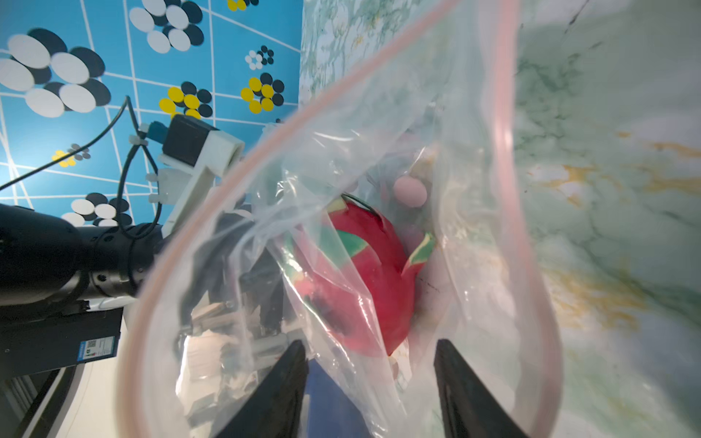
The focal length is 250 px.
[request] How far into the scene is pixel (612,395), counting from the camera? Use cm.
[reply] About 9.5 cm.
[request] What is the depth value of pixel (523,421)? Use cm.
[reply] Approximately 12.3 cm.
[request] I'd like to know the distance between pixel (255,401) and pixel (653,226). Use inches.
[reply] Around 5.4 in, point to point.
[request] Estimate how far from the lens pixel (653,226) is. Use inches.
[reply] I'd estimate 3.3 in.
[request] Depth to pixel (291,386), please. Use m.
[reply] That's 0.076 m.
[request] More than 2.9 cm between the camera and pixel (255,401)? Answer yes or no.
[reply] yes
